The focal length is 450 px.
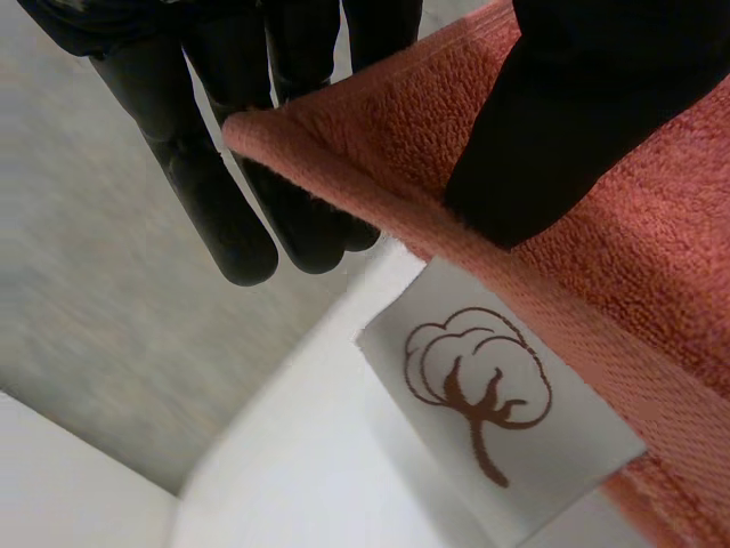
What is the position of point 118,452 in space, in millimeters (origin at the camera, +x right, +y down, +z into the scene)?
(-297, 210, 532)

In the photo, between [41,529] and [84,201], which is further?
[84,201]

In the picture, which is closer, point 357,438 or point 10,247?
point 357,438

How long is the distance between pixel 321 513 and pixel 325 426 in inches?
3.38

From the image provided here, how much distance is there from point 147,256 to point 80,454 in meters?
0.228

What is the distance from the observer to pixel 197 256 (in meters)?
0.530

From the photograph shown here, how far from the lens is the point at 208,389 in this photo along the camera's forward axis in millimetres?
554

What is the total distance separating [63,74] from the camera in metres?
0.468

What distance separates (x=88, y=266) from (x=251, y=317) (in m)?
0.190

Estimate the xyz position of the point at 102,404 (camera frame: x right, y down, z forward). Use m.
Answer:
(-0.310, 0.149, 0.521)

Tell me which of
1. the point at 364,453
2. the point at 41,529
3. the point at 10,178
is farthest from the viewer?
the point at 10,178

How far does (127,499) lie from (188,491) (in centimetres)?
6.8

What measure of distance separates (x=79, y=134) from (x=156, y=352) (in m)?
0.256

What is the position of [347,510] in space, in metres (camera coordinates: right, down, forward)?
(-0.012, 0.145, 0.278)

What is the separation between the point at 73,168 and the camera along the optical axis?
1.580 ft

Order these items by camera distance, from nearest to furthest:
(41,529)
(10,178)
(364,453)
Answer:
(364,453) → (41,529) → (10,178)

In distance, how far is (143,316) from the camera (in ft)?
1.711

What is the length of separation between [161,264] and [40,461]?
0.751 feet

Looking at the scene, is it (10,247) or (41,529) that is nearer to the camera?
(41,529)

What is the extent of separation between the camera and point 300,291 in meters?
0.570

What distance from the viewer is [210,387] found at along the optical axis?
554mm

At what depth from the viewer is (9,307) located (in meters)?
0.482

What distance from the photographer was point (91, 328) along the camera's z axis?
0.508 m
